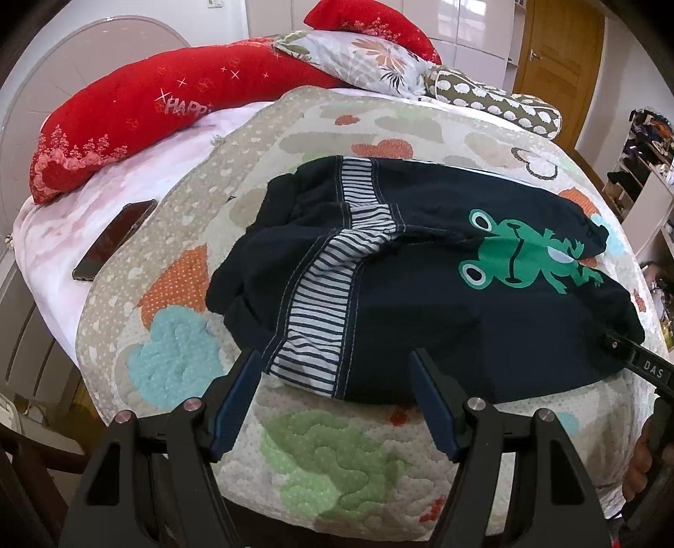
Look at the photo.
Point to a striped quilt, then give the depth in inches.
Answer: striped quilt not visible
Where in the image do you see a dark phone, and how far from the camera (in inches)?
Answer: (114, 240), 10.0 inches
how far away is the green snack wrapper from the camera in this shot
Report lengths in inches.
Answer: no green snack wrapper in this image
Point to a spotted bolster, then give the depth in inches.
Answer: (497, 101), 18.2 inches
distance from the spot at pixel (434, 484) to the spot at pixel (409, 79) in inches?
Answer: 32.6
